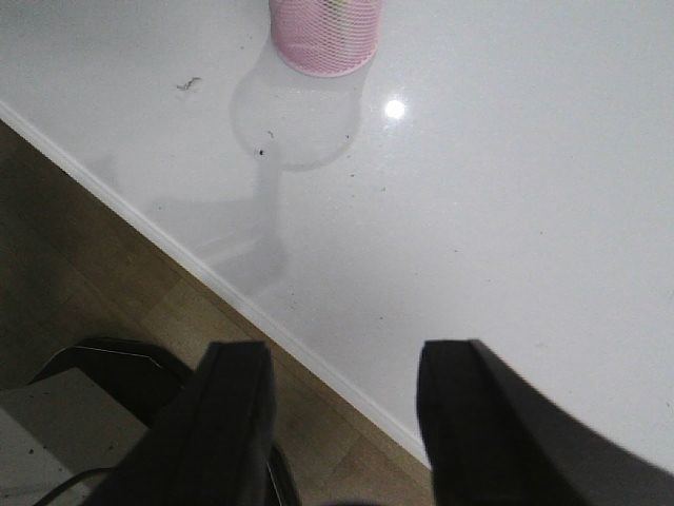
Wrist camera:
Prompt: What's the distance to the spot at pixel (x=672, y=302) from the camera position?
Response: 0.341 m

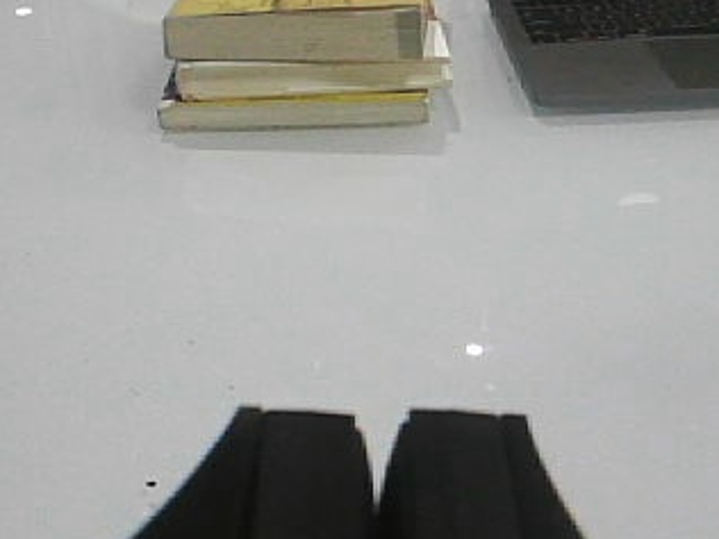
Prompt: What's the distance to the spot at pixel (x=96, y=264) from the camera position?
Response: 0.511 m

